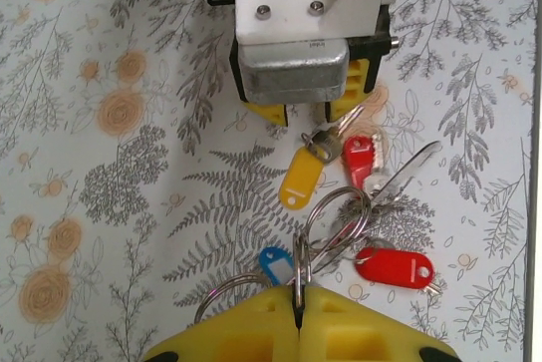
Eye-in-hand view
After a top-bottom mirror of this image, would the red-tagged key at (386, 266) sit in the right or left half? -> right
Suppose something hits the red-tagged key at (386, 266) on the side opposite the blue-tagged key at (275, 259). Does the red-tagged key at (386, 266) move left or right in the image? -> left
